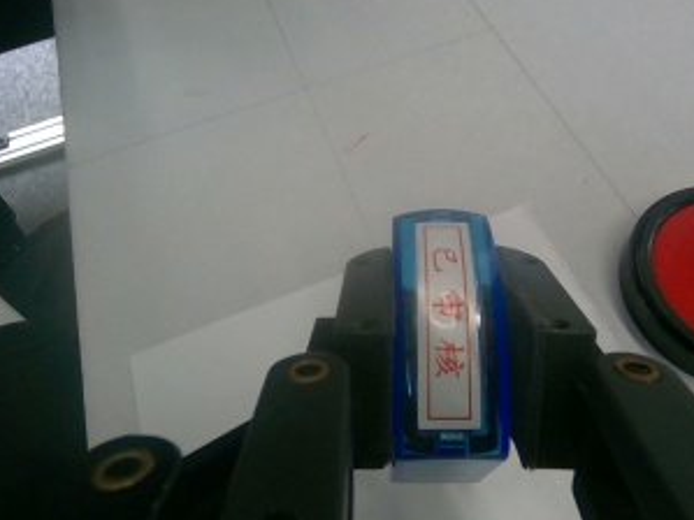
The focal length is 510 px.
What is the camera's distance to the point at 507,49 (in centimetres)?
22.3

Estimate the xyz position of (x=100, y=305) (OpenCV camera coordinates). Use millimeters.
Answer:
(-88, 16, 190)

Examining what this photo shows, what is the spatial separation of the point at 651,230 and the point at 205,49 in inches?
8.35

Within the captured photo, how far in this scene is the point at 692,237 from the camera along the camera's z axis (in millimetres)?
154

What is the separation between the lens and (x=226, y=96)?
0.232 m

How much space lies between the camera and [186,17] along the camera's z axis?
0.865 ft

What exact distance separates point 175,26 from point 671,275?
250 mm

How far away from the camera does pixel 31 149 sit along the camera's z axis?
118.1 cm

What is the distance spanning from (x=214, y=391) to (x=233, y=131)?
0.112 m

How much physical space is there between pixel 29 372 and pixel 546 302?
21.2 cm

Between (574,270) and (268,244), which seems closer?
(574,270)

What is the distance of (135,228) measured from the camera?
204 mm

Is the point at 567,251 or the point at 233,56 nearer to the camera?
the point at 567,251

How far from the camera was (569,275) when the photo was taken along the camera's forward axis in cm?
16.7

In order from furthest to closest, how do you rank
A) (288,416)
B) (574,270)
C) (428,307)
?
1. (574,270)
2. (428,307)
3. (288,416)

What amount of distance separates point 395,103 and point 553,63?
0.073 metres

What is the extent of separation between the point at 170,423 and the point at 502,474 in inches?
4.06

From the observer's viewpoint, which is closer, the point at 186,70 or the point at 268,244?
the point at 268,244

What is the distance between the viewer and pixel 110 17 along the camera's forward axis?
0.271 meters

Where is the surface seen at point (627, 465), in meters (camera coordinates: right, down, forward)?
(0.032, 0.024, 0.054)

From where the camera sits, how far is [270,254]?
7.46 inches

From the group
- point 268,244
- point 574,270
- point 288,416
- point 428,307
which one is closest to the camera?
point 288,416

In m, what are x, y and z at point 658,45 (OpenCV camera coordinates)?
(0.139, -0.096, 0.212)
